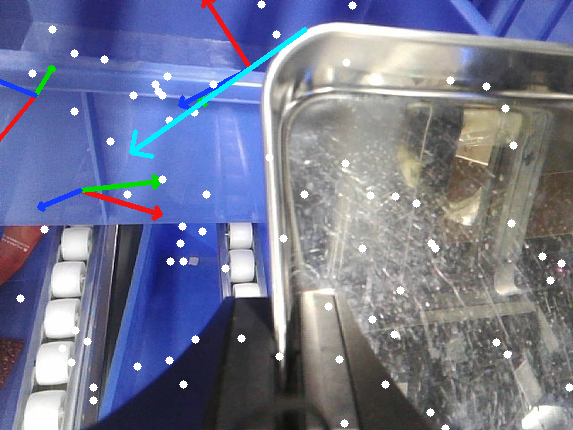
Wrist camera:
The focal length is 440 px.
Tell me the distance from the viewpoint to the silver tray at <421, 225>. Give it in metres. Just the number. 0.154
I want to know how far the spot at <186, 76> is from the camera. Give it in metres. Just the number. 0.275
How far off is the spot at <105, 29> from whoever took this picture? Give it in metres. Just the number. 0.569
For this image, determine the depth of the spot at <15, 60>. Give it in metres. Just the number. 0.252
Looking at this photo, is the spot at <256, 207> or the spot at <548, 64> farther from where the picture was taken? spot at <256, 207>
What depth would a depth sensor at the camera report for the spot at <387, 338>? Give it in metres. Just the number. 0.145
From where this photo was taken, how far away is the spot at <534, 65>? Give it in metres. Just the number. 0.188
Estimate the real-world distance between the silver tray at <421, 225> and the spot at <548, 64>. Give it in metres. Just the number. 0.099
